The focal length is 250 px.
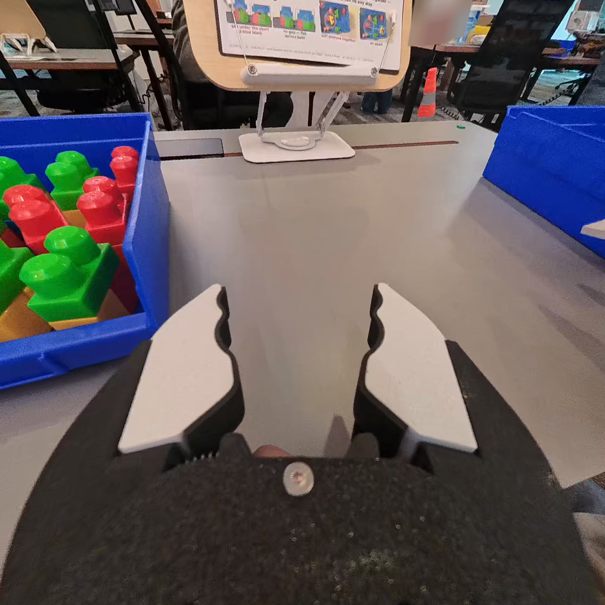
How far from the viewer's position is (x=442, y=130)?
2.137 feet

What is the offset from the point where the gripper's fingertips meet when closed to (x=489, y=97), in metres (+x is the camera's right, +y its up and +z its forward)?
(1.601, 1.750, 2.032)

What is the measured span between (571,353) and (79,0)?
3265 mm

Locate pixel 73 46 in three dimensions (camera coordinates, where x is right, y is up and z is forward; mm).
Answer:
(-1755, 1963, 1944)

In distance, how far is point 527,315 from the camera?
249 mm

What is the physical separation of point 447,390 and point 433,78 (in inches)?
84.53

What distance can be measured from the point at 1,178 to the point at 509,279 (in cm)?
52.5

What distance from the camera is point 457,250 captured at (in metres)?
0.315

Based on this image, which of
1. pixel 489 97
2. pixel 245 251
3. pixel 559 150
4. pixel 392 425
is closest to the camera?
pixel 392 425

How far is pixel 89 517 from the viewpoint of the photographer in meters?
0.047

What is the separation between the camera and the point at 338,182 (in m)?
0.432

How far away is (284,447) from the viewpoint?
16.6 centimetres

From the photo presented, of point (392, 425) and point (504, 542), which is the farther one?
point (392, 425)

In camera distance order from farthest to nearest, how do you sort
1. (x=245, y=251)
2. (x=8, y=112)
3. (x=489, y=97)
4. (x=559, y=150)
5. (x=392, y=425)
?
1. (x=8, y=112)
2. (x=489, y=97)
3. (x=559, y=150)
4. (x=245, y=251)
5. (x=392, y=425)

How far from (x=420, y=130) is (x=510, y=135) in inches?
12.19

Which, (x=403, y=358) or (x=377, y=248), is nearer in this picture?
(x=403, y=358)

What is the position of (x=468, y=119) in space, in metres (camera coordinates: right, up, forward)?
(1.677, 1.842, 2.561)

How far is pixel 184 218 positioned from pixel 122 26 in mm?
3730

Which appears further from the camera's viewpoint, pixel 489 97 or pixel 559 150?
pixel 489 97

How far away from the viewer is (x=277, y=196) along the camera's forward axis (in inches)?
15.52

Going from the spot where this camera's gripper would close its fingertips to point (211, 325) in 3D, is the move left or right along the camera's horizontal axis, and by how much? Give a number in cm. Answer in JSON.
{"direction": "left", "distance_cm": 3.3}

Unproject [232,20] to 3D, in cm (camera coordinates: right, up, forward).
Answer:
(-9.6, 38.9, 34.9)

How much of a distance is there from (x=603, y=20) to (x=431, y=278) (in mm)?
5390

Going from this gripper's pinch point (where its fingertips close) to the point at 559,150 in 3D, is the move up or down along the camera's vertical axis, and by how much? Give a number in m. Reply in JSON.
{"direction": "up", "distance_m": 0.191}

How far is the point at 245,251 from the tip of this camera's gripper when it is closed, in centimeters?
17.9

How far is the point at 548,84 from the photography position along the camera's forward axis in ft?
14.365

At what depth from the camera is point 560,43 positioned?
2.223 m
